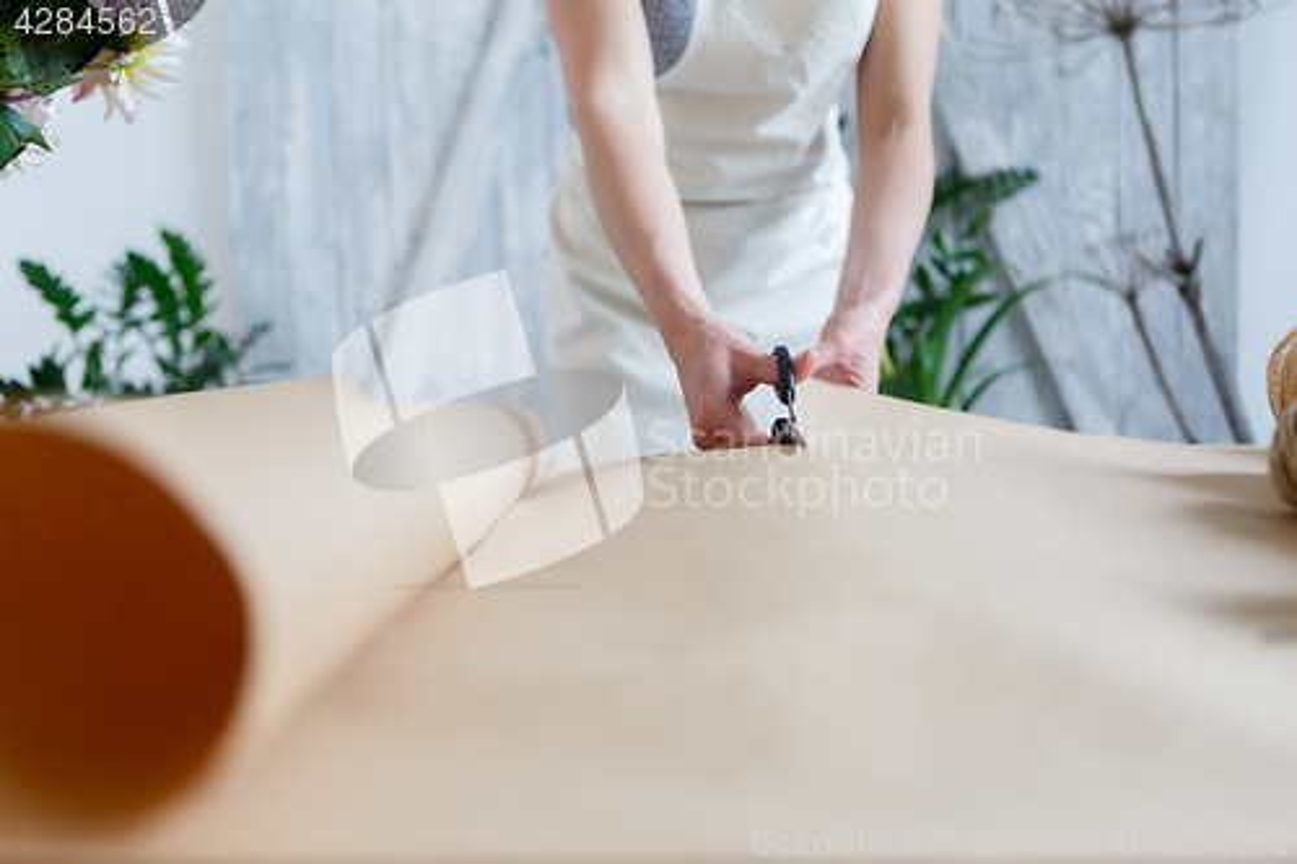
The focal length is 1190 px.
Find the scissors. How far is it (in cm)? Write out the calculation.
Pixel: (787, 398)
Opposite edges: (784, 346), (787, 442)
Apparent size = √((787 - 784)² + (442 - 346)²) = 96 px
True size ≈ 7.6 cm
Distance from the camera = focal length × true size / apparent size = 1190 × 7.6 / 96 = 94.2 cm
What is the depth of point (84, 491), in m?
0.528
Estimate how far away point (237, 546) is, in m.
0.528
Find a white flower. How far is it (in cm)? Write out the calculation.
Pixel: (133, 73)
Opposite edges: (73, 99), (188, 48)
Apparent size = √((188 - 73)² + (99 - 48)²) = 126 px
True size ≈ 8.9 cm
Distance from the camera = focal length × true size / apparent size = 1190 × 8.9 / 126 = 84.1 cm
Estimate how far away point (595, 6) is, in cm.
128.3
